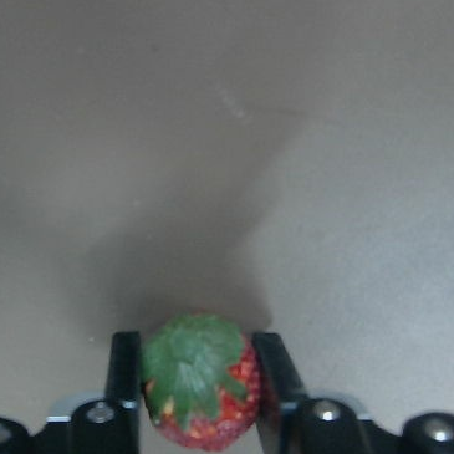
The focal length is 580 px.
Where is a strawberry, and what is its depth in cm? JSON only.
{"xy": [199, 361], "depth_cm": 13.3}
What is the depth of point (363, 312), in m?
0.146
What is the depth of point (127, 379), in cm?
12.9
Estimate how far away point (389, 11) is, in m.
0.102
